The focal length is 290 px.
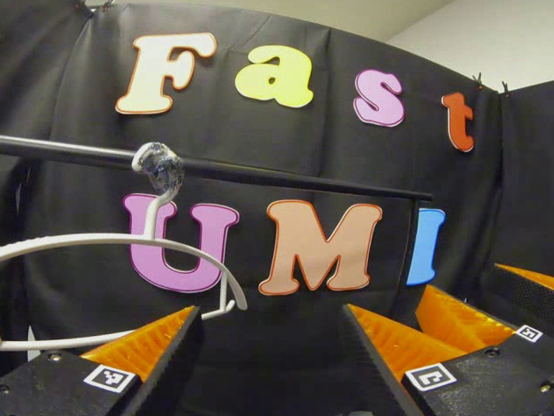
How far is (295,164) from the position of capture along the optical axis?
0.642 metres

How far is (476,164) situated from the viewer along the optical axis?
29.75 inches

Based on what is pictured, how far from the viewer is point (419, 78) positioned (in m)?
0.732

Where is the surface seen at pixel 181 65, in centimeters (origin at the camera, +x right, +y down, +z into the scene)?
(-24.1, -40.1, 59.4)

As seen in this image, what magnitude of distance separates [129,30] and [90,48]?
0.130 meters

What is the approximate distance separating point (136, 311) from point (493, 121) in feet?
4.431

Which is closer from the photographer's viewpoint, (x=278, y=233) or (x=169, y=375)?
(x=169, y=375)

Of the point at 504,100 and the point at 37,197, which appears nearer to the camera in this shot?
the point at 37,197

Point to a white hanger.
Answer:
(73, 241)

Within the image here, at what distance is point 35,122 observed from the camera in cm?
52.8

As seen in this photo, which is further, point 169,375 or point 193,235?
point 193,235

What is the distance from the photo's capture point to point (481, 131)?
0.772 m

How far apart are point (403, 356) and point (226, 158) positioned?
0.583 metres

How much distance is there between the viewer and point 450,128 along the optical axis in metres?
0.737

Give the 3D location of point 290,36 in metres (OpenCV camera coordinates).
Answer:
(0.041, -0.550, 0.663)

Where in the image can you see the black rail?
(61, 152)

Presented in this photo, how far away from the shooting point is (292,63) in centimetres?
65.0

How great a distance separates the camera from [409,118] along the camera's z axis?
0.707m

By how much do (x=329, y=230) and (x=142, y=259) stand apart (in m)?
0.424
